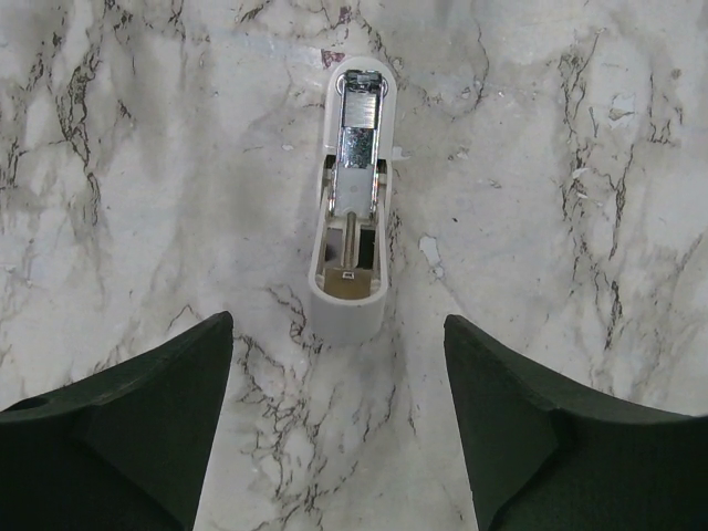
Q1. Which of the spot at (173, 377) or the spot at (406, 120) is the shorter distance from the camera?
A1. the spot at (173, 377)

Q2. Depth to the spot at (419, 206), please.
A2. 18.1 cm

Q3. From where this photo was taken, how far away is the spot at (270, 235)?
A3. 18.2 cm

